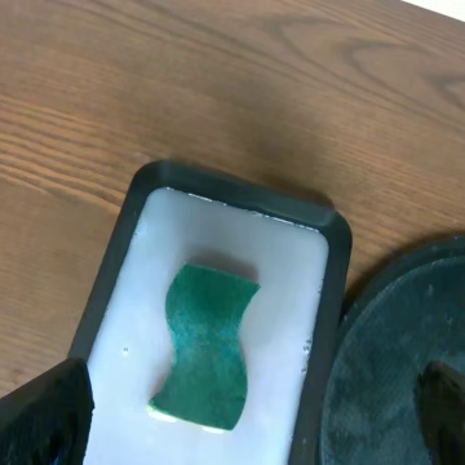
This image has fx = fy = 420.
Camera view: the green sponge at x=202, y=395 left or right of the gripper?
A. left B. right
A
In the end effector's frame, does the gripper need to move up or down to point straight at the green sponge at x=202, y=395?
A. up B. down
B
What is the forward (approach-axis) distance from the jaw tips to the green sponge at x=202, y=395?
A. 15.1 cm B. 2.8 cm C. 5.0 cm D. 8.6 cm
A
